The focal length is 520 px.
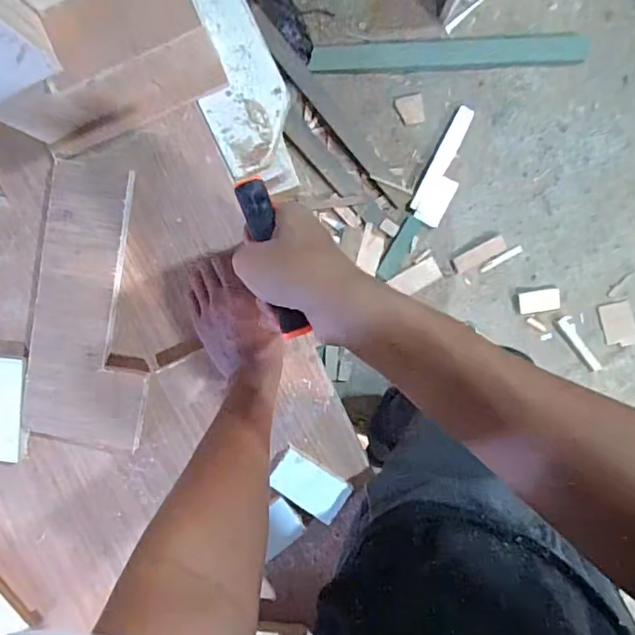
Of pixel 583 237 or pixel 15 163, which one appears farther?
pixel 583 237

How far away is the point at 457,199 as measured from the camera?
1228mm

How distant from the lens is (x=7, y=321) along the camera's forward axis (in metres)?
0.555

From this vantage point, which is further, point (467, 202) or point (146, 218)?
point (467, 202)

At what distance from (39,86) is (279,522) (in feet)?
1.518

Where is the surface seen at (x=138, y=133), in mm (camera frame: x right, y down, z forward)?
(-183, -189, 531)

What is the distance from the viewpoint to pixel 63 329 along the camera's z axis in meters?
0.540

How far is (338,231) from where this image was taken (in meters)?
1.234

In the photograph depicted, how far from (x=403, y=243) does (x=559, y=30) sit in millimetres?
594

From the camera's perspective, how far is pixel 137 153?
0.534m

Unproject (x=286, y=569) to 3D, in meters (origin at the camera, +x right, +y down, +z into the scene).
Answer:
(-0.034, 0.277, 0.570)

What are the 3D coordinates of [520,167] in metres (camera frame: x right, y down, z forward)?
(0.480, -0.355, 1.225)

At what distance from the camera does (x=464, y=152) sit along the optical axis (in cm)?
121.2

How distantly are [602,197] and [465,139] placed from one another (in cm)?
35.6

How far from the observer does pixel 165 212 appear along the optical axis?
1.786 feet

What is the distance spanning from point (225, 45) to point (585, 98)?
1008 millimetres

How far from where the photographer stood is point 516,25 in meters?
1.202

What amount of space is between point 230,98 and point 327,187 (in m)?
0.716

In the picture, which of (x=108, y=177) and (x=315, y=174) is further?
(x=315, y=174)

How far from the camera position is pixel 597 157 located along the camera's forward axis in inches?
47.70

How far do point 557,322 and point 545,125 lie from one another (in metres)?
0.469
